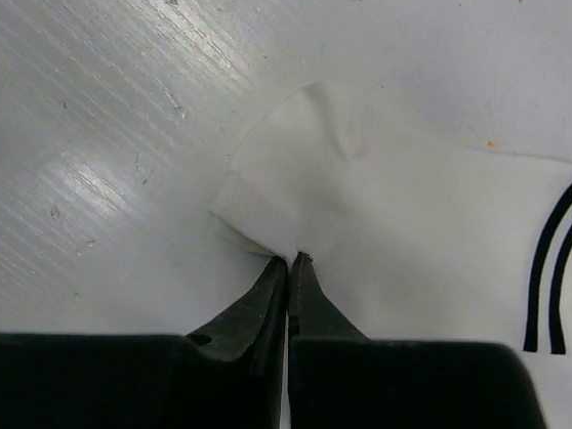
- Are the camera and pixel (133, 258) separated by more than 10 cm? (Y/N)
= Y.
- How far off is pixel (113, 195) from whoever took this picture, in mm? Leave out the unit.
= 139
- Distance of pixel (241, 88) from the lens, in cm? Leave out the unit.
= 13.8
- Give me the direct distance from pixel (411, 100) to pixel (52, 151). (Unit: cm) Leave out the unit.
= 12.5
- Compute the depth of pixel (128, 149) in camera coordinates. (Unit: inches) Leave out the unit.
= 5.4
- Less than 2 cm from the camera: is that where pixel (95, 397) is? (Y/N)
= N.
